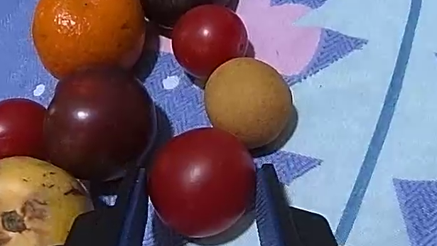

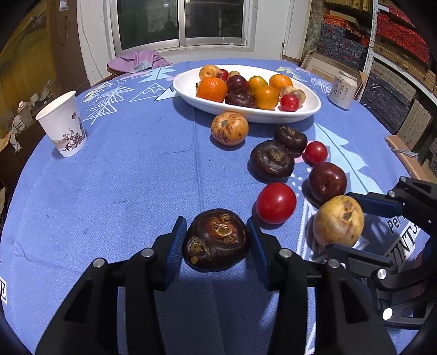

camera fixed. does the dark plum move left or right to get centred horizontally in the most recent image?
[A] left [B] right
A
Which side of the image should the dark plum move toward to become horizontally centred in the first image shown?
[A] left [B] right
B
